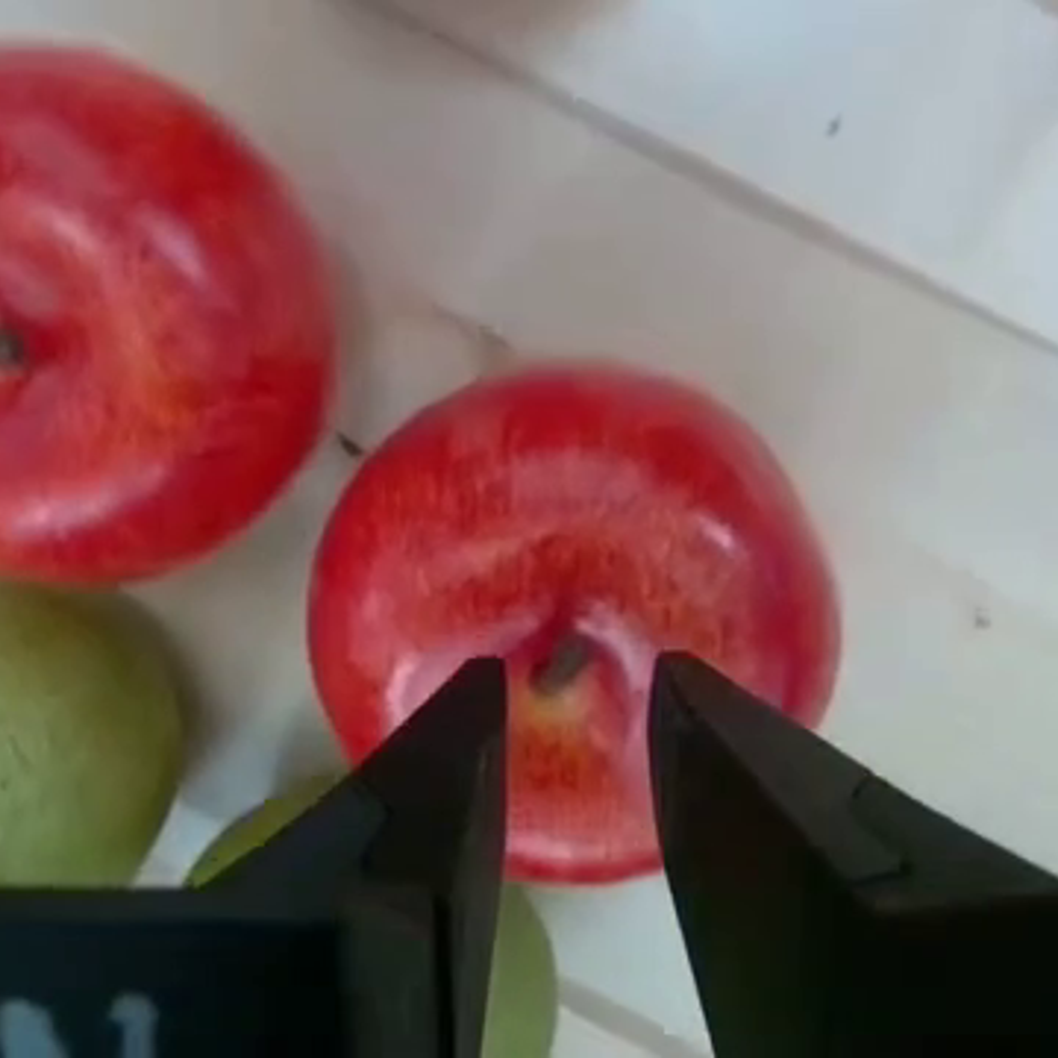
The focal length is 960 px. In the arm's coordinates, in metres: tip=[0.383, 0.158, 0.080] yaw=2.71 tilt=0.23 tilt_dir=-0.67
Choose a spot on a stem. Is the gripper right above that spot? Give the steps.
Stem: at (571, 656)
Spot straight below the gripper: (599, 635)
Offset right in the picture ≈ -0.004 m
Offset up in the picture ≈ -0.003 m
Picture right, in the arm's axes = (cos(yaw), sin(yaw)) = (cos(2.71), sin(2.71)) = (-0.908, 0.418)
Picture up, in the arm's axes = (-sin(yaw), cos(yaw)) = (-0.418, -0.908)
Move = offset right × picture right + offset up × picture up = -0.004 × (-0.908, 0.418) + (-0.003) × (-0.418, -0.908) = (0.005, 0.001) m
New position = tip + move = (0.383, 0.158) + (0.005, 0.001) = (0.388, 0.159) m
Distance to move = √(0.005² + 0.001²) = 0.005 m
Lined up (within 0.02 m)? 0.005 < 0.02, so yes
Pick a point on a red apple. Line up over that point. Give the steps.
Red apple: at (54, 307)
Spot straight below the gripper: (599, 635)
Offset right in the picture ≈ -0.073 m
Offset up in the picture ≈ 0.041 m
Picture right, in the arm's axes = (cos(yaw), sin(yaw)) = (cos(2.71), sin(2.71)) = (-0.908, 0.418)
Picture up, in the arm's axes = (-sin(yaw), cos(yaw)) = (-0.418, -0.908)
Move = offset right × picture right + offset up × picture up = -0.073 × (-0.908, 0.418) + 0.041 × (-0.418, -0.908) = (0.049, -0.068) m
New position = tip + move = (0.383, 0.158) + (0.049, -0.068) = (0.432, 0.090) m
Distance to move = √(0.049² + (-0.068)²) = 0.084 m
Lined up before moving (within 0.02 m)? 0.084 ≥ 0.02, so no
